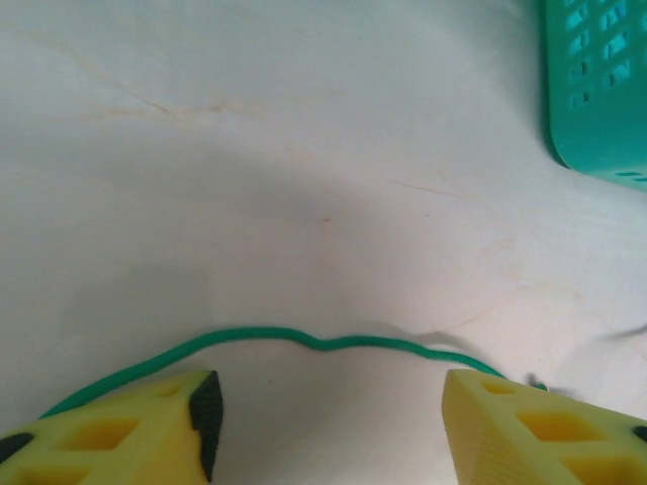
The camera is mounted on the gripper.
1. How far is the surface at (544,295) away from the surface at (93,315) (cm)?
14.3 centimetres
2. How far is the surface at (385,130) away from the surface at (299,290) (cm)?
5.8 centimetres
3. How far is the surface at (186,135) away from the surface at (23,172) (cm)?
3.6 centimetres
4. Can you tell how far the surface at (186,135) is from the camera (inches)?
4.0 inches
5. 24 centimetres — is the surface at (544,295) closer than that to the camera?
yep
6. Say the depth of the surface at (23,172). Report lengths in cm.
8.6 centimetres
